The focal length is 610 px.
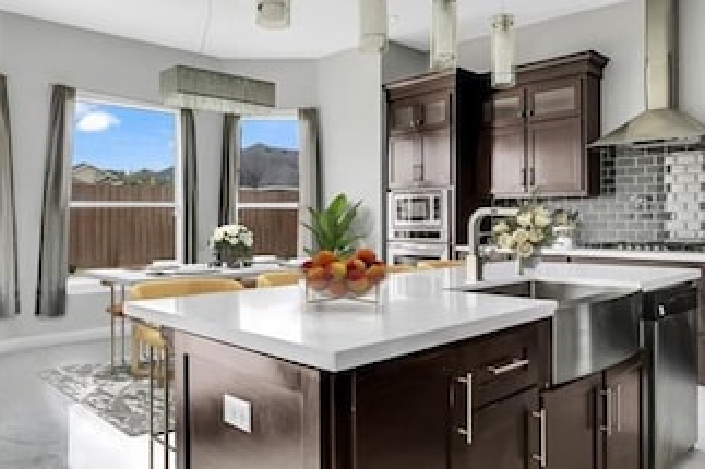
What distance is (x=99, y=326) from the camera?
6.09 meters

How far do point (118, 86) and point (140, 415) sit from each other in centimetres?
376

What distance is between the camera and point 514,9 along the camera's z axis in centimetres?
544

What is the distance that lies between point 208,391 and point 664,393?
6.79 ft

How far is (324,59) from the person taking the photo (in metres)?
7.10

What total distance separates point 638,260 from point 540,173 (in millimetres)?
1276

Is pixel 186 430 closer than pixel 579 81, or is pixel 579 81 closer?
pixel 186 430

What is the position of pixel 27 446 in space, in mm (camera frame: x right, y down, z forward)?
(-1682, 1091, 3193)

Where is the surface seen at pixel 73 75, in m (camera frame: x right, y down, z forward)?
(-2.70, -1.55, 5.86)

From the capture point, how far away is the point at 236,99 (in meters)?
4.65

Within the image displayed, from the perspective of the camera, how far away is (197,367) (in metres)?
1.68

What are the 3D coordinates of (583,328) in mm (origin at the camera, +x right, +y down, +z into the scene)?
(796, 319, 2095)

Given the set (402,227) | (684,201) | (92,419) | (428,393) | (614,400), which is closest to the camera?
(428,393)

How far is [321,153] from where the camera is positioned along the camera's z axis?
7115 mm

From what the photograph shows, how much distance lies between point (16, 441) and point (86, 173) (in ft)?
11.3

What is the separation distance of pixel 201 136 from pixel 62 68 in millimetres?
1501

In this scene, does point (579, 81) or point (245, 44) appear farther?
point (245, 44)

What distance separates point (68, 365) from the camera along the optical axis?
16.1 ft

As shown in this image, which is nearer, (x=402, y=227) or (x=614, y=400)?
(x=614, y=400)

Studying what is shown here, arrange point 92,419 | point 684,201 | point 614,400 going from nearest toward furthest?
point 614,400
point 92,419
point 684,201

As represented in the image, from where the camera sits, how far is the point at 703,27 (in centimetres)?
464

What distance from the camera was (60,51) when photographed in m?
5.76

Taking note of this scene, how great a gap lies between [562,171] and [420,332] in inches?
168
